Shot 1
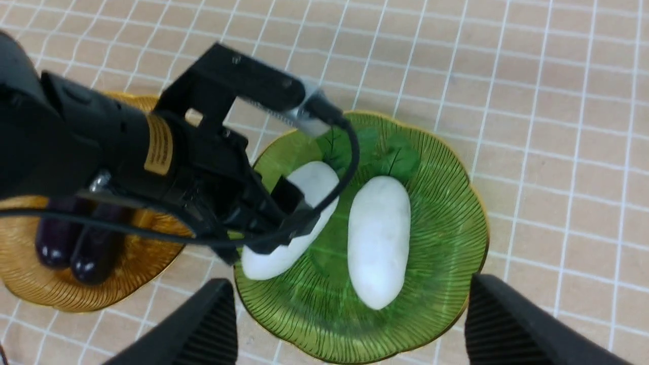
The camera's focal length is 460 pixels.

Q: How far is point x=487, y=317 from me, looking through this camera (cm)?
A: 10.3 centimetres.
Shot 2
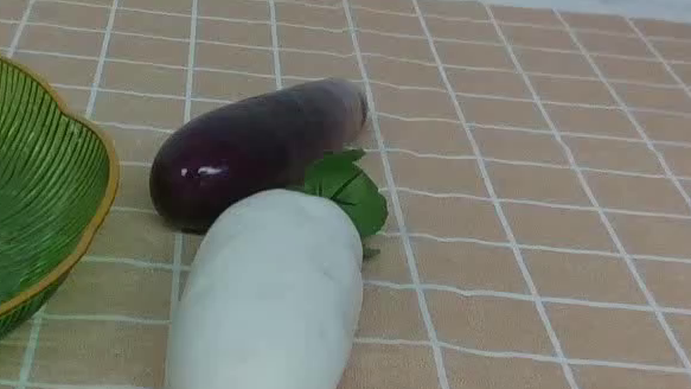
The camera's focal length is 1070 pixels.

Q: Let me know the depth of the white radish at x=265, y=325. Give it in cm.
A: 31.7 centimetres.
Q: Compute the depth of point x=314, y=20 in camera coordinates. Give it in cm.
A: 67.8 centimetres.
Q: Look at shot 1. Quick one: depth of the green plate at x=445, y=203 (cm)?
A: 46.6 centimetres.
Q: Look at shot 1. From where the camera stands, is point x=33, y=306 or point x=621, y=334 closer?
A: Point x=621, y=334.
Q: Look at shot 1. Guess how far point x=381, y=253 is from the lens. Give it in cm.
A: 42.0 centimetres.
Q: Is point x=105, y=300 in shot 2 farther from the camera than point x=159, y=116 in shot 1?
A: Yes.
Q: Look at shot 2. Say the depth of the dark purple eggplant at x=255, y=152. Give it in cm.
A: 43.8 centimetres.
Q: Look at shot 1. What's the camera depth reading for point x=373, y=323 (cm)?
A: 44.1 centimetres.
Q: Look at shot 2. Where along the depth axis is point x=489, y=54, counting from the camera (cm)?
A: 67.4 centimetres.
